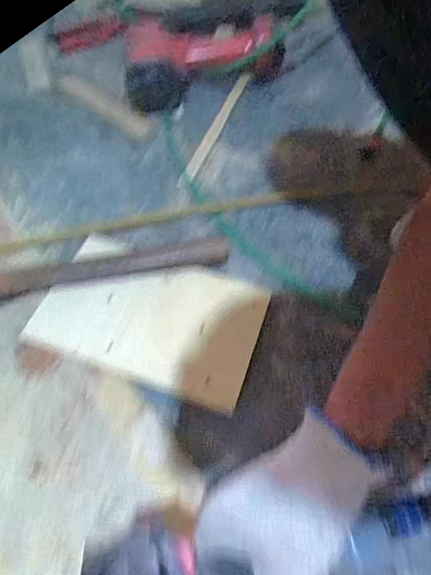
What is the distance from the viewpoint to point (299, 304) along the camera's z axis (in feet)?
1.717

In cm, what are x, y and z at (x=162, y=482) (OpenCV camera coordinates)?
(-5.3, 19.7, 41.1)

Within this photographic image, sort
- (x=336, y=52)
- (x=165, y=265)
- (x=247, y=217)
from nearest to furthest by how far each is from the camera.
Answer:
(x=165, y=265) < (x=247, y=217) < (x=336, y=52)

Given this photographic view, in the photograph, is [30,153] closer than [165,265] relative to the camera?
No

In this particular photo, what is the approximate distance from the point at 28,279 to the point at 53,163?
0.213 m

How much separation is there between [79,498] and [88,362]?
0.446ft

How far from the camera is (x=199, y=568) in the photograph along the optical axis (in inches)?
9.68

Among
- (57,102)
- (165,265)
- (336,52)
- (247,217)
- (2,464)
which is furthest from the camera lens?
(336,52)

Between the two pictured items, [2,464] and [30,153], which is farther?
[30,153]

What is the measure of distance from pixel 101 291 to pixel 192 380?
6.12 inches

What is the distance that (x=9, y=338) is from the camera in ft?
1.544

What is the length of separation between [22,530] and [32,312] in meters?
0.226

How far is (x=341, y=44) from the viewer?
707mm

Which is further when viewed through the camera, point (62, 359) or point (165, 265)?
point (165, 265)

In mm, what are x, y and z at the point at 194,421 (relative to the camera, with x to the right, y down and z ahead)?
(-23, 147, 442)

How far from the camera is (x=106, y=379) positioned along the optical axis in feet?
1.474

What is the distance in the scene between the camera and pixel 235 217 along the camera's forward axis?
577 mm

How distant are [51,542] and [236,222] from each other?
0.427m

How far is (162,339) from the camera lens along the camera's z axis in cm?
47.5

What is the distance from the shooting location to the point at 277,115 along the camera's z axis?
2.187 feet

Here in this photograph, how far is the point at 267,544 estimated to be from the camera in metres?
0.237

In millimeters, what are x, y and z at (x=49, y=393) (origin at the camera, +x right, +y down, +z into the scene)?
(-183, 117, 447)

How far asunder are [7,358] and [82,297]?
0.350 ft
